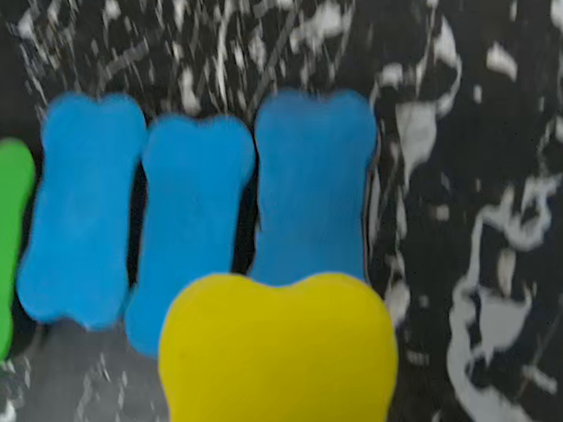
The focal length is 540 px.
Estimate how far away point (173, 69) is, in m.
0.200
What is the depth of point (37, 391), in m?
0.193
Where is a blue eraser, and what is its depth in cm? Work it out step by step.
Position in the image: (72, 277)
Opposite edges: (34, 203), (129, 214)
Apparent size = √((129 - 34)² + (214 - 203)²) = 96 px
True size ≈ 3.4 cm
Distance = focal length · true size / apparent size = 540 · 3.4 / 96 = 19.1 cm
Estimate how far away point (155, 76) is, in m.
0.201
